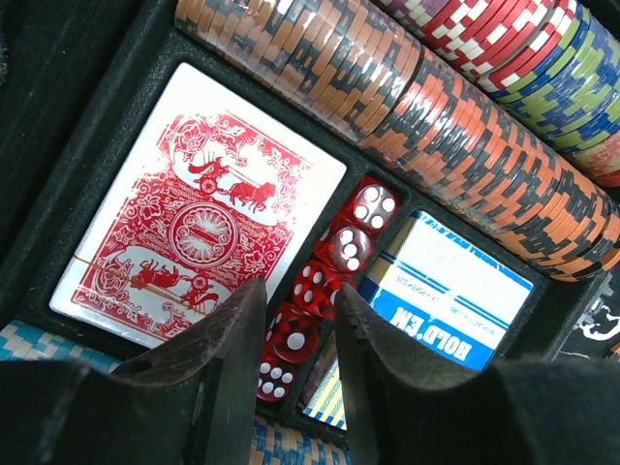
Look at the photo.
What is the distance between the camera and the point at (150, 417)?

4.7 centimetres.

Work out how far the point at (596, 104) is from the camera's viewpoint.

14.6 centimetres.

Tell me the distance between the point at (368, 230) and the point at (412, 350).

7.6 centimetres.

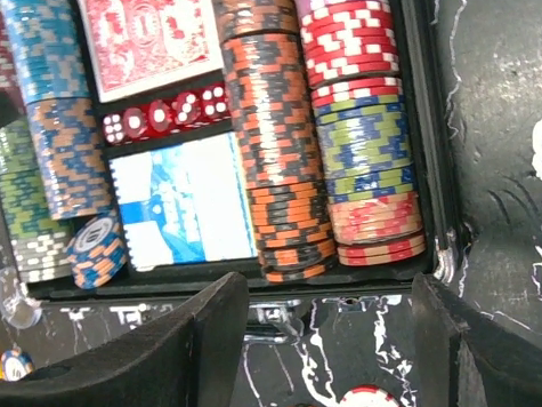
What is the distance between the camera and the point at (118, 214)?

31.7 centimetres.

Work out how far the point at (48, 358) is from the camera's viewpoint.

42.3 centimetres.

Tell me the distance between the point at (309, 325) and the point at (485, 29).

17.9 centimetres.

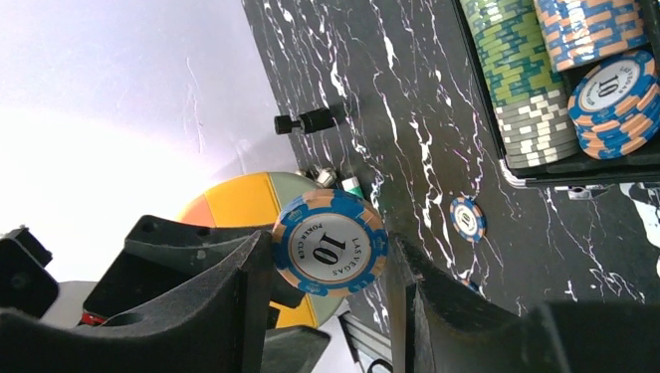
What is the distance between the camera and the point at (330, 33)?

48.1 centimetres.

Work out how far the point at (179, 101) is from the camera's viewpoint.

72.6 centimetres.

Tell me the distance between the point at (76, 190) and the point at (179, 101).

20.7 centimetres.

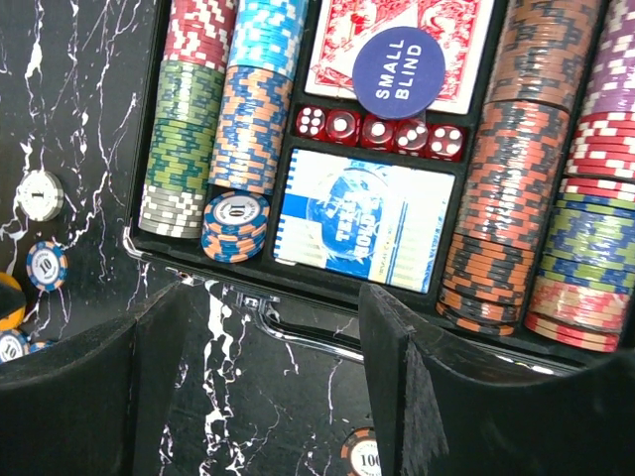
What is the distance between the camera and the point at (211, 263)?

25.5 centimetres.

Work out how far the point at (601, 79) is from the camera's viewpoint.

20.3 centimetres.

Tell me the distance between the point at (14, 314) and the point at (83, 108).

17.4 centimetres.

